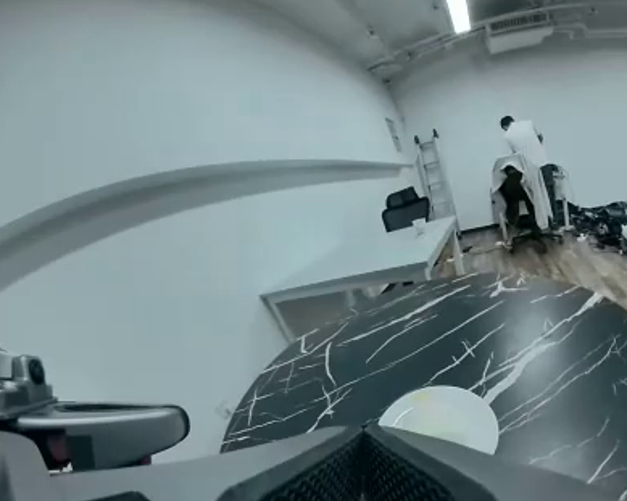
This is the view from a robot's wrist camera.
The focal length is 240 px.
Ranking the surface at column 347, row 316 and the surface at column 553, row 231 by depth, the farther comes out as the surface at column 553, row 231.
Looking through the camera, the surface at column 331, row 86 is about 95.3 in away.
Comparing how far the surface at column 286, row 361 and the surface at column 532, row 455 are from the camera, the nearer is the surface at column 532, row 455.
